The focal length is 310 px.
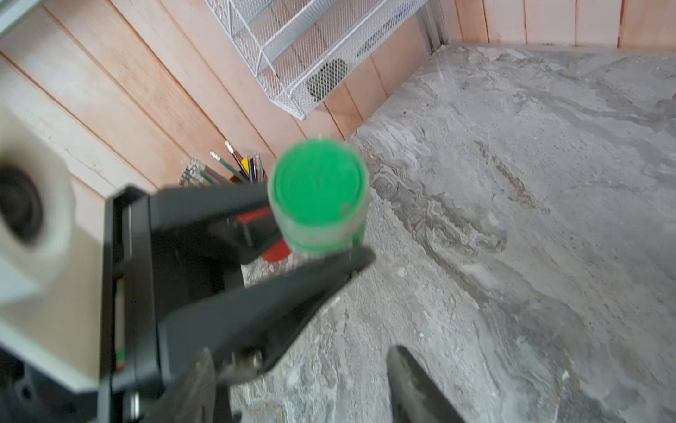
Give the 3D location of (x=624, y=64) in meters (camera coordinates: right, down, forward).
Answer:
(0.349, -0.171, 0.413)

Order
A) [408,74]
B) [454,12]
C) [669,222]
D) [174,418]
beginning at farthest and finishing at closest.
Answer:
1. [408,74]
2. [454,12]
3. [669,222]
4. [174,418]

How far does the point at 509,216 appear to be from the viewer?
14.60 inches

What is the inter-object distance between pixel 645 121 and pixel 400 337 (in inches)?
13.27

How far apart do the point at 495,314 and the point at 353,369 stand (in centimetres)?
15.2

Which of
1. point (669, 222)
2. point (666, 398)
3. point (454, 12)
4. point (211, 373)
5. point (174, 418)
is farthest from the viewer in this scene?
point (454, 12)

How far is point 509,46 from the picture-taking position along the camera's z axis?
53.7 cm

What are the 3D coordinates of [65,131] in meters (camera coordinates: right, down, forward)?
(-0.405, -0.110, 0.410)

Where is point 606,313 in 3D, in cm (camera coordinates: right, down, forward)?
(21.8, 7.7, 28.8)

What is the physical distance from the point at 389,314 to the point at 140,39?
19.29 inches

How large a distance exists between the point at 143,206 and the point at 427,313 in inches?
11.99

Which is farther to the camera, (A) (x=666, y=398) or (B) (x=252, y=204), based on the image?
(A) (x=666, y=398)

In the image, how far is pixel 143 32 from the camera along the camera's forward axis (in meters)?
0.410

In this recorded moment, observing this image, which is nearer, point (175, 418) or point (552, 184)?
point (175, 418)

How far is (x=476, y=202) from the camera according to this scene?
15.72 inches

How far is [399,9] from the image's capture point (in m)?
0.473

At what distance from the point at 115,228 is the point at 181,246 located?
0.029 metres

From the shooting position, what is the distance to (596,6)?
0.439 m

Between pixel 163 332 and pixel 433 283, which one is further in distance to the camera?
pixel 433 283

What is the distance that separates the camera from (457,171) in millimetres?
439

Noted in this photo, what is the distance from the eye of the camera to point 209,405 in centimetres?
8.9

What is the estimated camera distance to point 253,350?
0.389 ft

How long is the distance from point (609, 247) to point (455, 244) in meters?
0.128
